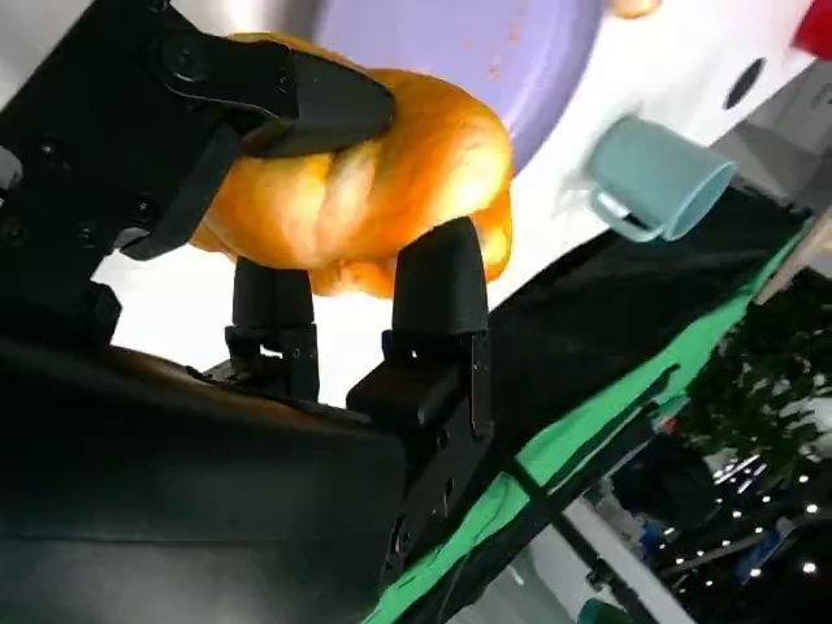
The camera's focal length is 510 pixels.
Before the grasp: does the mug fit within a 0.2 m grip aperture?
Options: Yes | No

Yes

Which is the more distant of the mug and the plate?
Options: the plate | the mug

the mug

